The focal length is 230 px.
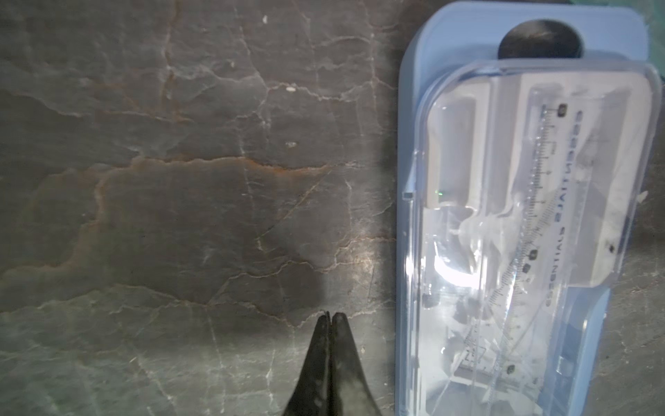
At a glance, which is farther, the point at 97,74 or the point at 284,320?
the point at 284,320

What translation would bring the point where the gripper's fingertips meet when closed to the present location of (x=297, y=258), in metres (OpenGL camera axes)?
(-0.015, 0.027, -0.005)

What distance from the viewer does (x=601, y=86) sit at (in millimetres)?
84

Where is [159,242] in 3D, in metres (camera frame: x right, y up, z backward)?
(-0.066, -0.016, -0.089)

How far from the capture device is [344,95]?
0.294 feet

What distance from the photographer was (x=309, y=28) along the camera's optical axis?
0.083 meters

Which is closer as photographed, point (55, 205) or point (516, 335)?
point (55, 205)

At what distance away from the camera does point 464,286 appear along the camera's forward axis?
0.315 ft

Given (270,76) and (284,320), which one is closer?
(270,76)

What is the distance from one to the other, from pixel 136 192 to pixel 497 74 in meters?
0.129

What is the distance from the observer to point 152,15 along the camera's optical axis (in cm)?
7.4

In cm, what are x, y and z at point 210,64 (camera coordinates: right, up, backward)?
(-4.2, 4.3, -8.0)

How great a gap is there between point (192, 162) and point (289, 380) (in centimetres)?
10.3

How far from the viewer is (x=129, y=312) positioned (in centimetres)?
9.2

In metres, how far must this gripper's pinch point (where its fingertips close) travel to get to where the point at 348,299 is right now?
0.017

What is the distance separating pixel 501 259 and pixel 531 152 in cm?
4.0

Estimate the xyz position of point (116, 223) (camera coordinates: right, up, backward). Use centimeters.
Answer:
(-7.8, -0.8, -8.5)

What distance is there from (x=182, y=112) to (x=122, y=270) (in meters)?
0.061

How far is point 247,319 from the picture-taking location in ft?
0.334

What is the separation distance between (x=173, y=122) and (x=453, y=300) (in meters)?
0.126

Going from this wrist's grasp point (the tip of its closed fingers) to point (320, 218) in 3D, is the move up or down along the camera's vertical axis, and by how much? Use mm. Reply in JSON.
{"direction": "up", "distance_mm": 43}

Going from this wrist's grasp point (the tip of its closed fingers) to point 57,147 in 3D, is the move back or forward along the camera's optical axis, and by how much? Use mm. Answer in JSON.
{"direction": "back", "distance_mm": 18}

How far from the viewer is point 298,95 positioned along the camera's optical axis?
0.284 ft

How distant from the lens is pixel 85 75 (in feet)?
0.244

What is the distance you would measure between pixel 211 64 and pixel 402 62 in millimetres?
69
